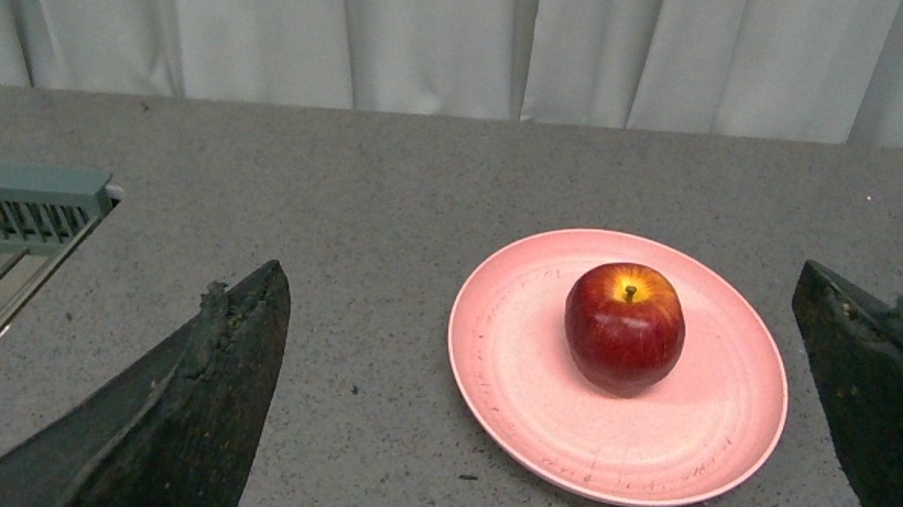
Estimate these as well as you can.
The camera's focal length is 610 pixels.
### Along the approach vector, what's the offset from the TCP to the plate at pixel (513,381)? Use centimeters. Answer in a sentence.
Depth-wise, along the approach, the plate at pixel (513,381) lies in front of the fingers by 20.1 centimeters.

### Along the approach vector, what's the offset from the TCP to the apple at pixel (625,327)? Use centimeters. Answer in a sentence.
Depth-wise, along the approach, the apple at pixel (625,327) lies in front of the fingers by 19.1 centimeters.

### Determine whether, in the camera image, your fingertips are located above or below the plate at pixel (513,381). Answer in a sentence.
In the camera image, the fingertips are above the plate at pixel (513,381).

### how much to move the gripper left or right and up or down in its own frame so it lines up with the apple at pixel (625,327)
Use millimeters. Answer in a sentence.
Aligning the claw with the apple at pixel (625,327) in the gripper's frame takes 78 millimeters right and 199 millimeters down.

